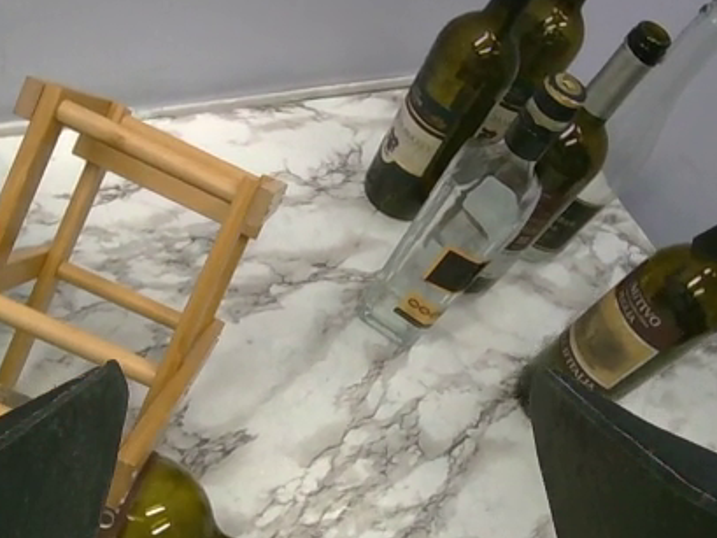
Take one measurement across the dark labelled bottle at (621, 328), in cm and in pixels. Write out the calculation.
Actual size ~ 7.1 cm
Edge pixels: (598, 300), (656, 372)
Size in the image = sqrt((656 - 598)**2 + (372 - 300)**2) = 92 px
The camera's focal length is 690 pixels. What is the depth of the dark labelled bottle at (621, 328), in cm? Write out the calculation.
Depth = focal length * actual size / size in the image = 690 * 7.1 / 92 = 53.2 cm
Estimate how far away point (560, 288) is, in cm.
73.1
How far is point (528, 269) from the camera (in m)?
0.732
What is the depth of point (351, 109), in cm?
76.5
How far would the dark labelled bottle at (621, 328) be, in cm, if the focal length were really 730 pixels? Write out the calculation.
Depth = focal length * actual size / size in the image = 730 * 7.1 / 92 = 56.3 cm
